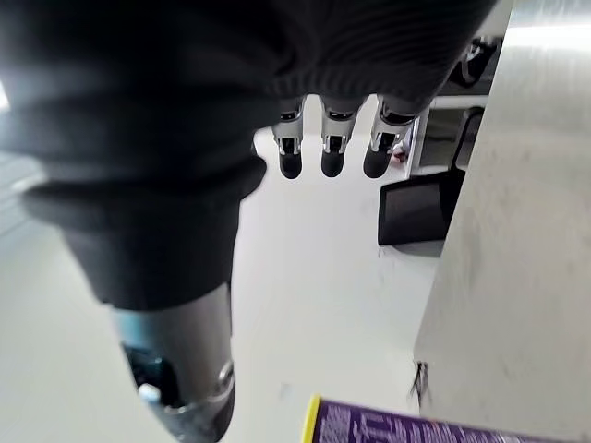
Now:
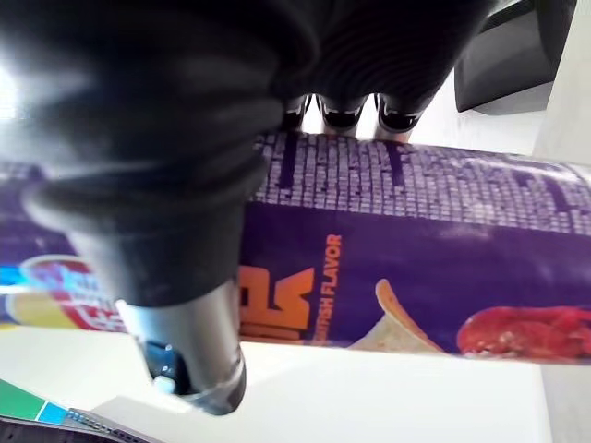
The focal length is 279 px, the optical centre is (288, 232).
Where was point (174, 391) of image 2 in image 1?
on the gripper
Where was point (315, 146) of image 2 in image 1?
moved
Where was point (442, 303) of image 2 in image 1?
out of view
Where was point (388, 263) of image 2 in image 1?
out of view
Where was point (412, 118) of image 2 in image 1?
on the gripper
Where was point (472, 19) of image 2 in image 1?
on the gripper
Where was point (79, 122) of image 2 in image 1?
on the gripper
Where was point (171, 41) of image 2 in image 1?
on the gripper
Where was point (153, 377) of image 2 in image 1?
on the gripper
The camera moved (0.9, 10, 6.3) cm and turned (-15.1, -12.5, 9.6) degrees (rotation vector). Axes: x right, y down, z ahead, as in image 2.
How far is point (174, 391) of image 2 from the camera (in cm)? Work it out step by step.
In image 1: it moves with the camera, so can't triangulate
Depth by eye ~ 7.3 cm
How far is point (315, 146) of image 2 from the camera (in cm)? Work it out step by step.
In image 1: it moved, so can't triangulate
Depth by eye ~ 8.5 cm
